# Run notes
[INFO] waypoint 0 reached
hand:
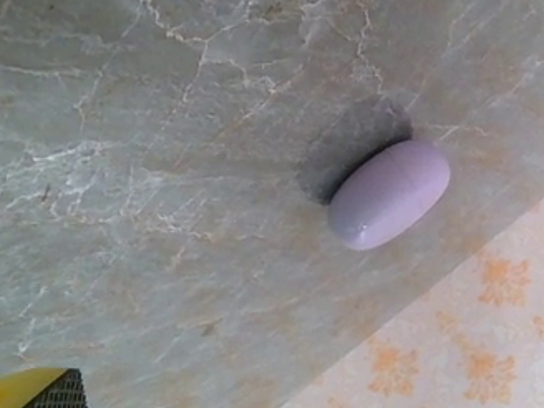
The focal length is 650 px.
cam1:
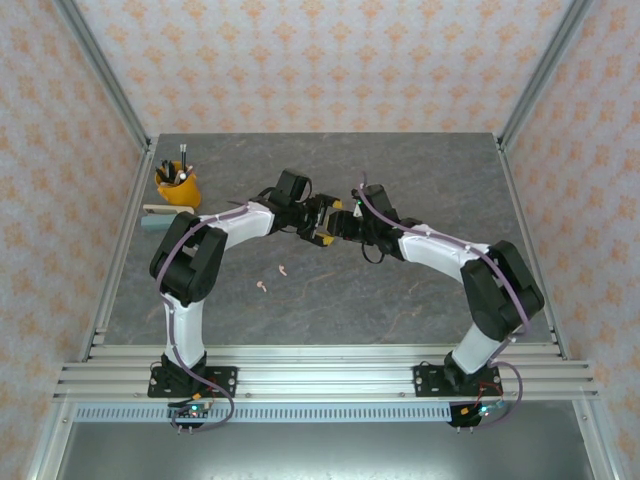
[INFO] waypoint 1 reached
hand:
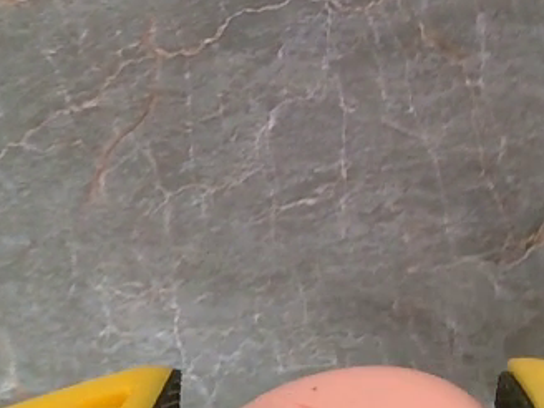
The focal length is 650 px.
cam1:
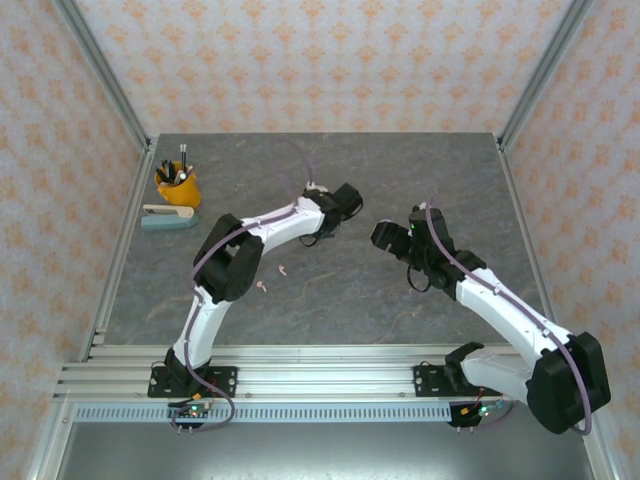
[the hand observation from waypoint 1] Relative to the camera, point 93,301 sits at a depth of 159 millimetres.
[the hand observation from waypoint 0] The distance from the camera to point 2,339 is 180 millimetres.
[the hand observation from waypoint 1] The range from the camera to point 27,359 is 166 millimetres.
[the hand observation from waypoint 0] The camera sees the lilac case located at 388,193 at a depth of 220 millimetres.
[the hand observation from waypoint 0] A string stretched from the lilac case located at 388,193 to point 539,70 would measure 101 millimetres.
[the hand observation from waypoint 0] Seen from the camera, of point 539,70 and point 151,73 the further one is point 539,70.
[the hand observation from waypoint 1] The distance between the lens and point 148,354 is 154 millimetres.
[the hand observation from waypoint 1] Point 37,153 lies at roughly 167 millimetres from the camera.
